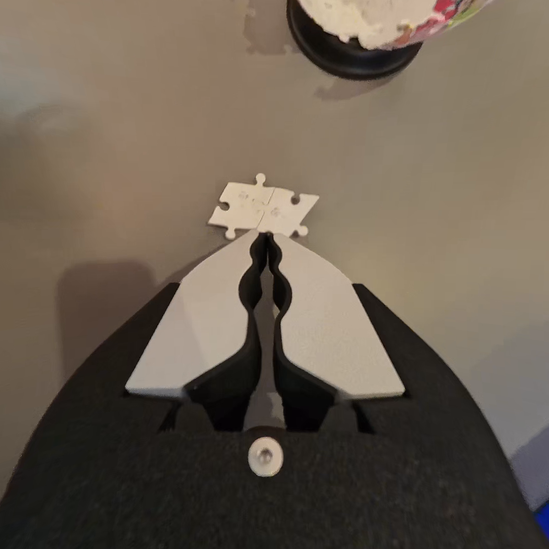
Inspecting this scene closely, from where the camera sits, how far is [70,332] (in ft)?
0.503

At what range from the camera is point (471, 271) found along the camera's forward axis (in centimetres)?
17.3

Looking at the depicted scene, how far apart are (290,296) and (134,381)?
4.8cm

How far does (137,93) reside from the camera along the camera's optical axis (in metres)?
0.163

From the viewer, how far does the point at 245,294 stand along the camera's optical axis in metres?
0.094

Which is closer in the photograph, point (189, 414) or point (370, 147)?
point (189, 414)

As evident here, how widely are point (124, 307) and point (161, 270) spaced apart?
0.028 m

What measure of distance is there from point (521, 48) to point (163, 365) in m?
0.281

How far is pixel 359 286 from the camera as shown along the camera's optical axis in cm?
9.5

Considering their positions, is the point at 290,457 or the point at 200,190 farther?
the point at 200,190

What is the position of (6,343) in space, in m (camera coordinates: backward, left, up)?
(-0.150, 0.142, -0.036)

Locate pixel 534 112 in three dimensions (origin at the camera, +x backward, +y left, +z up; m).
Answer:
(-0.183, -0.168, 0.105)

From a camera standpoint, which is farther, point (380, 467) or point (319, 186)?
point (319, 186)

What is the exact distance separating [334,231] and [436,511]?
137mm

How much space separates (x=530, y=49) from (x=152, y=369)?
0.942 feet

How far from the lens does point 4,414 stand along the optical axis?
0.149 meters

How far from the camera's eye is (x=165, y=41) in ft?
0.545

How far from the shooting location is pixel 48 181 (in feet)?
0.513

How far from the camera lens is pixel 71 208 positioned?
0.514 ft

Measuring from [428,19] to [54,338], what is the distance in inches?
9.27

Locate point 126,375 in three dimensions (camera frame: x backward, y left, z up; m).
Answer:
(-0.066, 0.034, -0.023)
